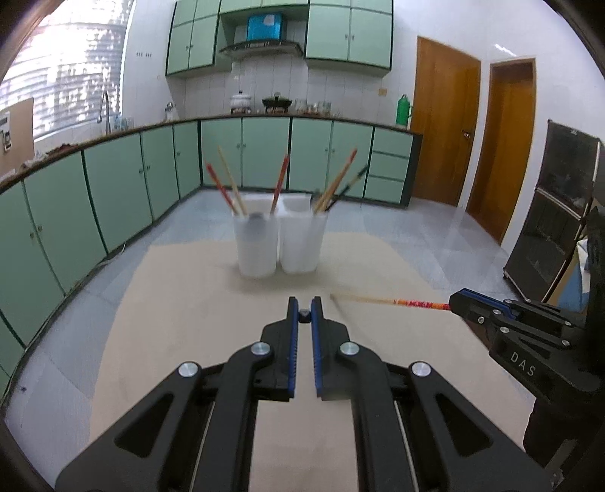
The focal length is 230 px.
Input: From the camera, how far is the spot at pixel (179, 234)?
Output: 1.469 meters
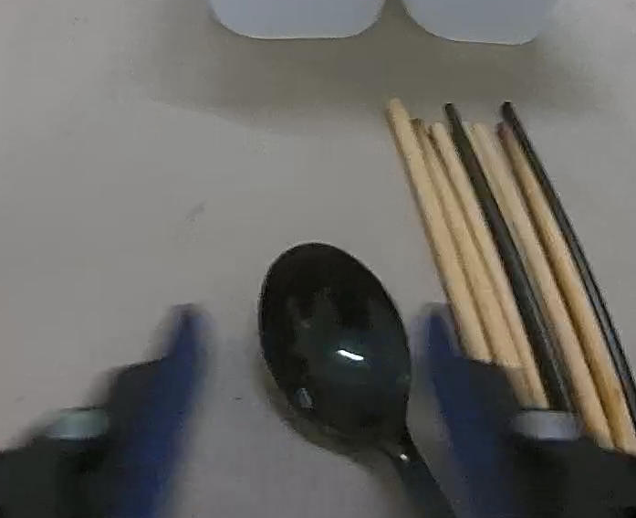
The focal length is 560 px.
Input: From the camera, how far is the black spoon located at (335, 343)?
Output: 0.119 meters
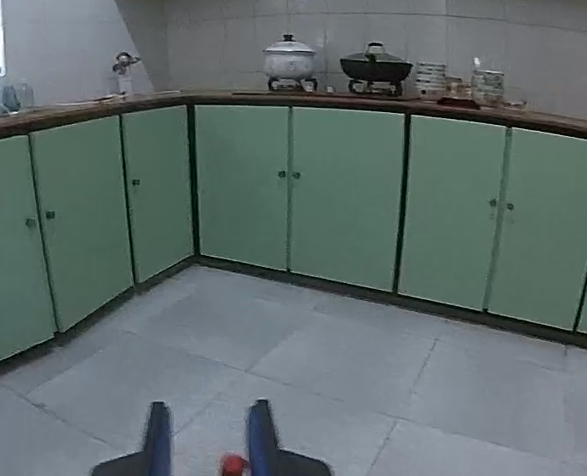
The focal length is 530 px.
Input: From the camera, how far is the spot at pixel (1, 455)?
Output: 1.093 meters
